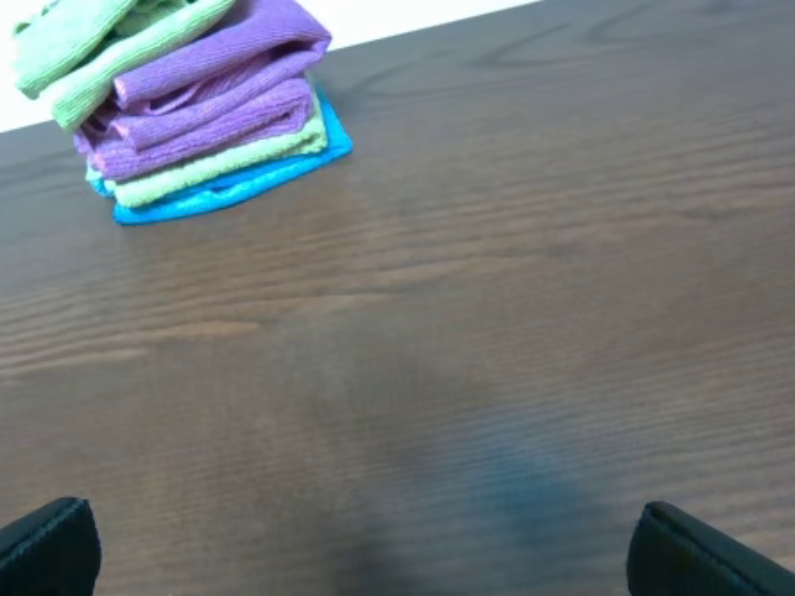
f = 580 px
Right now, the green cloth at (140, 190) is 34.1 cm from the gripper tips.
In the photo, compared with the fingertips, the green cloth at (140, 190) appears higher.
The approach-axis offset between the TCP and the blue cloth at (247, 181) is 33.0 cm.
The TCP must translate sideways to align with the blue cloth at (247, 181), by 7.5 cm left.
